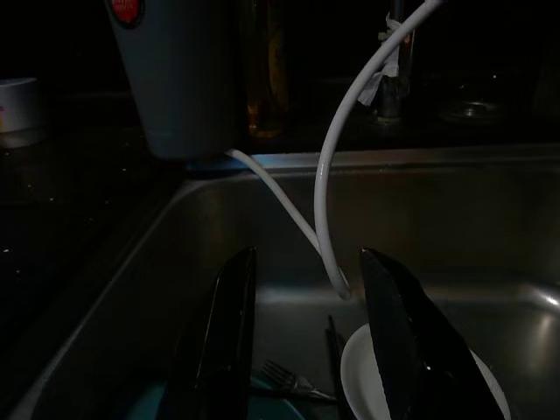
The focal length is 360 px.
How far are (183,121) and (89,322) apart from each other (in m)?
0.221

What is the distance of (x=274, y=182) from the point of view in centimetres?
42.8

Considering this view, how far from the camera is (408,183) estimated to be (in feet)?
1.377

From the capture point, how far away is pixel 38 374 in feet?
0.659

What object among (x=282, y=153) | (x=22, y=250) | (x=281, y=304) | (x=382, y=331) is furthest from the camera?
(x=281, y=304)

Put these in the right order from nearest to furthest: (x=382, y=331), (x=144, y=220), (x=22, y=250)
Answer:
(x=382, y=331) → (x=22, y=250) → (x=144, y=220)

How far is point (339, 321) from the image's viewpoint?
47.5 centimetres

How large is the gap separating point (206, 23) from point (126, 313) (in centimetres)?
27.7

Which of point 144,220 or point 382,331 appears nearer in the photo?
point 382,331

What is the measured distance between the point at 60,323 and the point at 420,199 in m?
0.378

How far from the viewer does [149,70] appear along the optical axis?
355 mm

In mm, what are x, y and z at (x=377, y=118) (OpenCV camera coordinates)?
(129, -115, 462)

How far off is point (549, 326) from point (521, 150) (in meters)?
0.211

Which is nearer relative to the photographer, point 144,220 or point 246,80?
point 144,220

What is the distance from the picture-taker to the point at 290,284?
495mm

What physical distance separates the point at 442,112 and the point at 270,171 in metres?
0.236

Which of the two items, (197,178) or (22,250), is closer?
(22,250)

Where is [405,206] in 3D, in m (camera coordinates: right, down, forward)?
(0.155, 0.001, 0.431)

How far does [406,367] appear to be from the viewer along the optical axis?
0.242 feet

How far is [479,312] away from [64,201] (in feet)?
1.618

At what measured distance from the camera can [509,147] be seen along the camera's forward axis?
0.411 m

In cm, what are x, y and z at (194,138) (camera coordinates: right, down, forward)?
(-9.3, -7.5, 39.1)

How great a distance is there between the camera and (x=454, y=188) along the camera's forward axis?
1.363 feet
